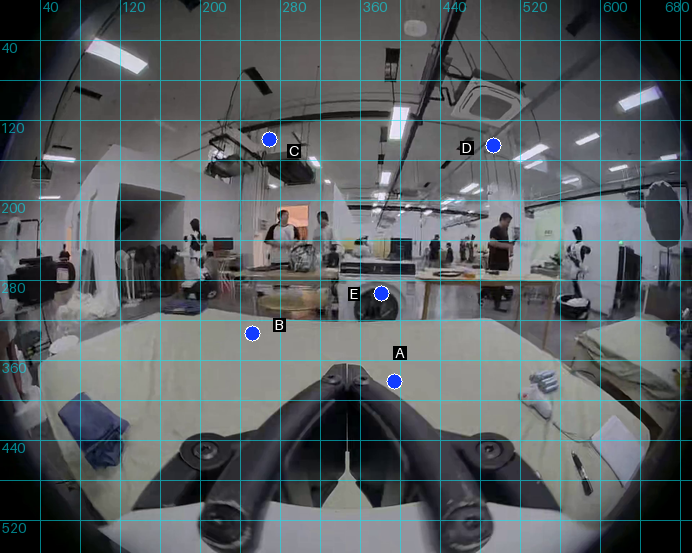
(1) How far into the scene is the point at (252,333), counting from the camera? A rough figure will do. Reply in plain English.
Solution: Relative to the camera, the point at (252,333) sits at a depth of 0.8 m.
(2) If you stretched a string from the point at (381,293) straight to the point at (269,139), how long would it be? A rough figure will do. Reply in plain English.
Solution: The real-world distance between the point at (381,293) and the point at (269,139) is approximately 6.7 m.
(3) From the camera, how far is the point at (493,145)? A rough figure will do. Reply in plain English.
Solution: Along the camera's viewing axis, the point at (493,145) is 4.6 m out.
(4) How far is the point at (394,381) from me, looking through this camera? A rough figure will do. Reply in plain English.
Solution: The range from the camera to the point at (394,381) is 0.6 m.
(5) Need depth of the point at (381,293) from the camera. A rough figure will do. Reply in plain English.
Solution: From the lens, the point at (381,293) is about 1.6 m away.
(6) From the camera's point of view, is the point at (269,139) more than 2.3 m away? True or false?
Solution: True.
